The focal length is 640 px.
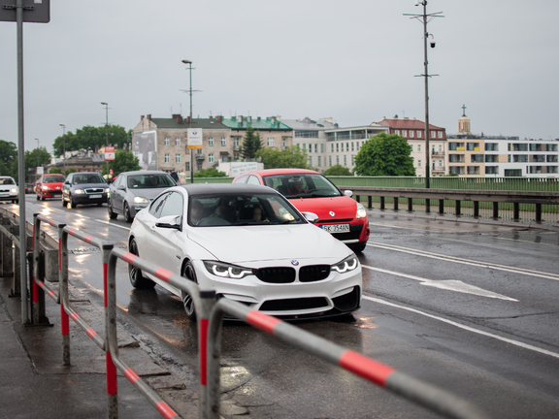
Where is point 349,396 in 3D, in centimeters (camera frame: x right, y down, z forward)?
(46, 123, 419)

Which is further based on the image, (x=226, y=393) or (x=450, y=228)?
(x=450, y=228)

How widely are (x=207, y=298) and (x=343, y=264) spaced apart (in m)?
4.06

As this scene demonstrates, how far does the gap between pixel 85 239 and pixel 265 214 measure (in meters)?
3.15

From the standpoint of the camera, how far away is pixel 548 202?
1793 centimetres

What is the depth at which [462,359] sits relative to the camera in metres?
5.06

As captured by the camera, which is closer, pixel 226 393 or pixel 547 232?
pixel 226 393

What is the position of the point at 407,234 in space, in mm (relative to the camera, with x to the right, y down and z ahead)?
(3091, 600, 15479)

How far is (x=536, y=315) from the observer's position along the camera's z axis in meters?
6.76

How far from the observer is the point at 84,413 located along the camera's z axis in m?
3.85

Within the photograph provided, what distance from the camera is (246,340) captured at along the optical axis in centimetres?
561

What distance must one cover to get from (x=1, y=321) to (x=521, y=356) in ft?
15.9

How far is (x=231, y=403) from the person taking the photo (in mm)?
4082

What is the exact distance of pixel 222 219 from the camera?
7.26 meters

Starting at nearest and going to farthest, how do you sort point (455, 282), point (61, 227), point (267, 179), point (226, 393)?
point (226, 393) < point (61, 227) < point (455, 282) < point (267, 179)

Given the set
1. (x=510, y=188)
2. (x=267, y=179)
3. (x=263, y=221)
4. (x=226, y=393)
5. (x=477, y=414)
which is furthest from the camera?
(x=510, y=188)

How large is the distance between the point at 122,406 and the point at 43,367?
1.16m

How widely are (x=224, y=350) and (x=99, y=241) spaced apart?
1573mm

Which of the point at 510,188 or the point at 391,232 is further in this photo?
the point at 510,188

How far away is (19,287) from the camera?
7466 mm

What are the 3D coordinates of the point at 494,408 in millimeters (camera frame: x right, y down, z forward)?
(1322, 1227, 3939)

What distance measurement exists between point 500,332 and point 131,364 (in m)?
3.69

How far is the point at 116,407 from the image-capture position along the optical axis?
3658 mm
